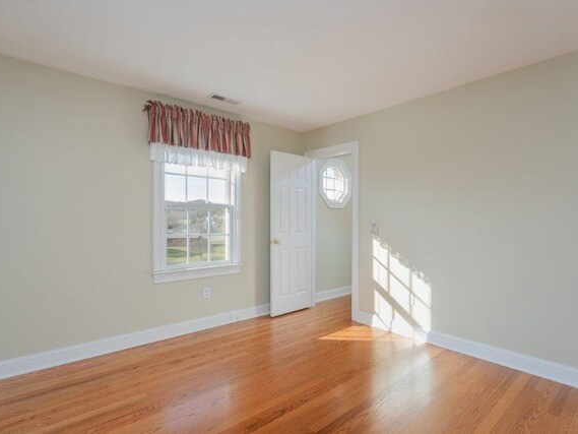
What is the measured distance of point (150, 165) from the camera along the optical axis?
3.16 m

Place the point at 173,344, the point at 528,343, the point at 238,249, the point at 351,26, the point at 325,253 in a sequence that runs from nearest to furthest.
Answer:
the point at 351,26 → the point at 528,343 → the point at 173,344 → the point at 238,249 → the point at 325,253

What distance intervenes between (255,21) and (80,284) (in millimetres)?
2567

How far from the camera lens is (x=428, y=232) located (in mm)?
3250

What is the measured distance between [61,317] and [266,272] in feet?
7.38

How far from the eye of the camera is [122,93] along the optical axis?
2.98m

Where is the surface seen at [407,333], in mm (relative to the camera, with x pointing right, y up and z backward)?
(1248, -1232, -3383)

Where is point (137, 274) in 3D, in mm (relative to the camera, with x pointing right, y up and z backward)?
(-1496, -571, -3071)

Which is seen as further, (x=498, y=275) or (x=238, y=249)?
(x=238, y=249)

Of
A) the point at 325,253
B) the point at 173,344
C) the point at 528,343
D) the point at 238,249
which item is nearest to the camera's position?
the point at 528,343

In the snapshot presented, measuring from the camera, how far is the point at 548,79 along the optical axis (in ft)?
8.37

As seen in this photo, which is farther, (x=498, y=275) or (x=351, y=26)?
(x=498, y=275)

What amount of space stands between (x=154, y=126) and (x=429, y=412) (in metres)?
3.27

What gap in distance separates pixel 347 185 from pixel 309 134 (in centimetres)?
128

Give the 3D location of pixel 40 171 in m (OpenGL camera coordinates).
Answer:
(-2.07, 0.38, -2.56)

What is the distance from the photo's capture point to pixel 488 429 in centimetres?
191

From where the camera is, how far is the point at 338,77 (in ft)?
9.33

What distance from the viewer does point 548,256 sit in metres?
2.54

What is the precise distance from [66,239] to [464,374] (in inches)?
137

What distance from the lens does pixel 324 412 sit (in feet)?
6.65

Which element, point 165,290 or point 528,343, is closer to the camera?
point 528,343

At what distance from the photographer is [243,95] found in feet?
10.6

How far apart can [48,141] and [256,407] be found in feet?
8.74
